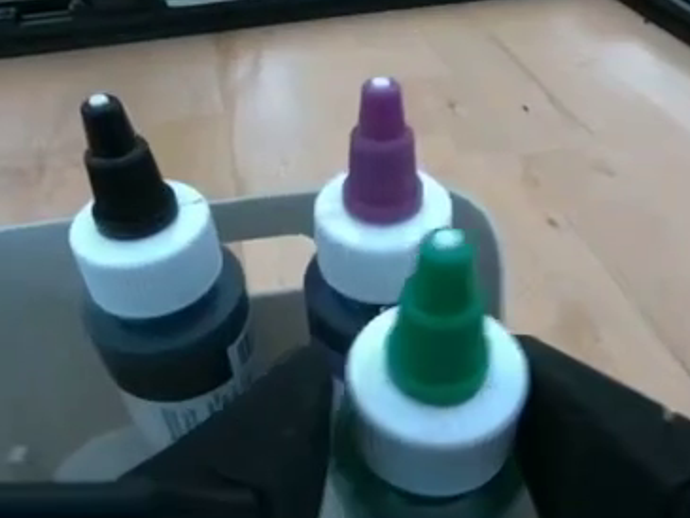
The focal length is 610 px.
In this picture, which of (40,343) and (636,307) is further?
(636,307)

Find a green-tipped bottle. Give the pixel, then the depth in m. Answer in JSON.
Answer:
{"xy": [430, 405], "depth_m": 0.086}

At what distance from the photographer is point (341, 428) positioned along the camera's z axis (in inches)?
3.88

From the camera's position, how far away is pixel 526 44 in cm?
40.0

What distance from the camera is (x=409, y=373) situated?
0.280 ft

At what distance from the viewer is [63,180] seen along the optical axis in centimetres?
30.8

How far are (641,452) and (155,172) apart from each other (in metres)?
0.091

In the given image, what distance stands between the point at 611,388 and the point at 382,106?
5.7 cm

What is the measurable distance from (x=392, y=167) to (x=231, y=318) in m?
0.047

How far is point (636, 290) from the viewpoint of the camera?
0.235 m

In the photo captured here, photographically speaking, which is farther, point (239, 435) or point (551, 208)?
point (551, 208)

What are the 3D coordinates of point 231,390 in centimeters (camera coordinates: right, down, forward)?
(-2.5, 2.9, 13.7)

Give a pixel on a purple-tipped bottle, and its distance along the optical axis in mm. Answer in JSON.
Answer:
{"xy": [375, 222], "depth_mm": 114}

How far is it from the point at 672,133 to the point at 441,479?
29.4 cm

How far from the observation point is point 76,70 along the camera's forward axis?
0.397 meters

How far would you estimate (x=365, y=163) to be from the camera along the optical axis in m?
0.110

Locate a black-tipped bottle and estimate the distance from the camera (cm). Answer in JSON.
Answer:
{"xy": [148, 290], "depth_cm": 11.6}

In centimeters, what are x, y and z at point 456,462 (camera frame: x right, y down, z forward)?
(1.5, 2.8, 8.4)

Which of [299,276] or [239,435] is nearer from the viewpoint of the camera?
[239,435]

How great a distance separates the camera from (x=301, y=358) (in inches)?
3.73
